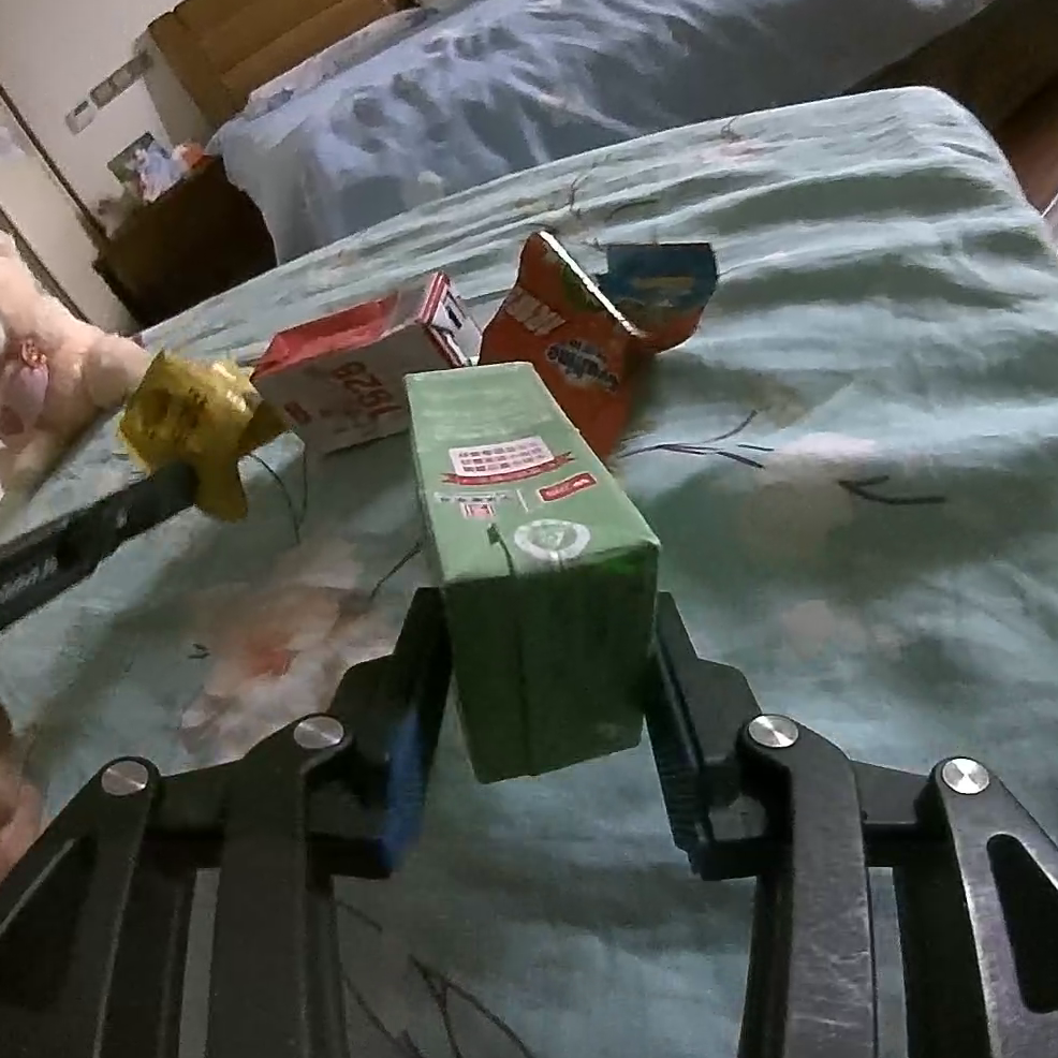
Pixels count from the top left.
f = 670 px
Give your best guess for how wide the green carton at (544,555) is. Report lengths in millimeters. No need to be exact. approx. 31 millimeters
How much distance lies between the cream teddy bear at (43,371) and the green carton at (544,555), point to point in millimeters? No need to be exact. approx. 544 millimeters
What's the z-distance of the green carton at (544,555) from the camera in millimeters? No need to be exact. approx. 92 millimeters
